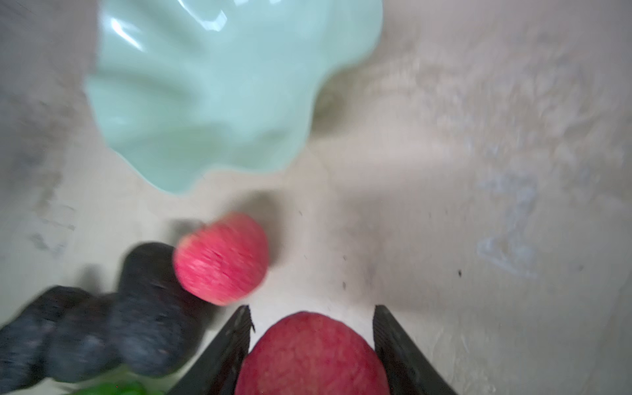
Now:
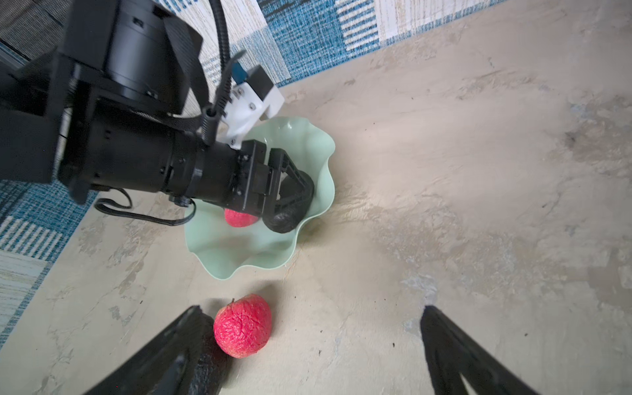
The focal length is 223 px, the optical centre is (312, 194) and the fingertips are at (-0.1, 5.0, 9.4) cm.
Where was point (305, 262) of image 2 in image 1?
[312, 162]
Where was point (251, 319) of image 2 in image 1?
[237, 253]
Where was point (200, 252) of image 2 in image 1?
[130, 152]
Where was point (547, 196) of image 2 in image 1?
out of view
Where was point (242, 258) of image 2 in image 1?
[209, 159]
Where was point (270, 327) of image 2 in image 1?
[266, 256]
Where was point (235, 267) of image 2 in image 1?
[198, 174]
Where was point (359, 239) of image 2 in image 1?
[402, 122]
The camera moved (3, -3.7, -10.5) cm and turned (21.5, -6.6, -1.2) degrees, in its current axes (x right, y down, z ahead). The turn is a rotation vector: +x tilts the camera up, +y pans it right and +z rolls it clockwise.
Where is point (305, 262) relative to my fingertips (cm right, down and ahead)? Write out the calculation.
Same point in image 1: (312, 162)
Lens distortion: small
Corrected for the turn = (312, 162) rotated by (-21.5, 6.6, 1.2) degrees = (338, 247)
Disparity in x = 338 − 305 = 33 px
Pixels from centre = 338 − 312 = 26 px
Depth = (focal length × move right − pixels from centre × move ahead) / disparity = (223 × 3 − 26 × (-10.5)) / 33 = (669 − (-273)) / 33 = 942 / 33 = 28.5 cm
Right of the camera ≈ -0.9 cm
Down from the camera ≈ 8.2 cm
From the fingertips = (right, down, depth) − fingertips = (-0.9, 8.2, 28.5) − (-0.1, 5.0, 9.4) = (-0.8, 3.2, 19.1) cm
If I closed now, would that point be between the fingertips? no
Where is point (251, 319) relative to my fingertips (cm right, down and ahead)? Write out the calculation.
Same point in image 1: (237, 253)
Lens distortion: small, but non-square pixels can throw off triangulation
Depth by eye ≈ 22.2 cm
Right of the camera ≈ -6.1 cm
Down from the camera ≈ 11.7 cm
From the fingertips = (right, down, depth) − fingertips = (-6.1, 11.7, 22.2) − (-0.1, 5.0, 9.4) = (-6.0, 6.7, 12.8) cm
If I closed now, would that point be between the fingertips? no
